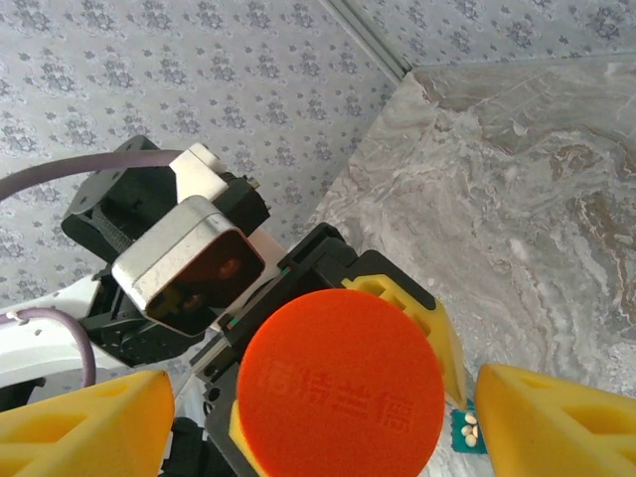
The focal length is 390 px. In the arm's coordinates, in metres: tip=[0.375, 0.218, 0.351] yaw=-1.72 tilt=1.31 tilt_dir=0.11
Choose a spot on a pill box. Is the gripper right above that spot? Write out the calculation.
Pill box: pixel (468, 438)
Where the gripper would land: (323, 385)
Offset right in the image ~ -0.106 m (measured parallel to the ground, though from here the point appears right of the landing spot)
Offset up in the image ~ 0.074 m (measured parallel to the ground, though from here the point appears below the landing spot)
Image right, in the arm's axes = (cos(yaw), sin(yaw)) = (cos(-1.72), sin(-1.72)) = (-0.149, -0.989)
Image up, in the arm's axes = (-sin(yaw), cos(yaw)) = (0.989, -0.149)
Move = offset right * image right + offset up * image up = -0.106 * (-0.149, -0.989) + 0.074 * (0.989, -0.149) = (0.089, 0.094) m
New position = tip + move = (0.375, 0.218) + (0.089, 0.094) = (0.464, 0.312) m
Length of the move = sqrt(0.089**2 + 0.094**2) = 0.129 m
Lined up (within 0.02 m)? 0.129 >= 0.02, so no
